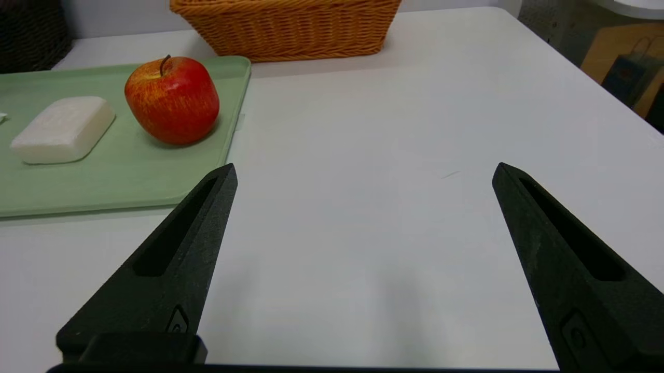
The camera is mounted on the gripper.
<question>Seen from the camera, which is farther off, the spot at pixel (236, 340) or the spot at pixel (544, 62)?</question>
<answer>spot at pixel (544, 62)</answer>
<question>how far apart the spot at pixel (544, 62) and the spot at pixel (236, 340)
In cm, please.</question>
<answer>46.0</answer>
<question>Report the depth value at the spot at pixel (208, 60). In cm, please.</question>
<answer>45.1</answer>
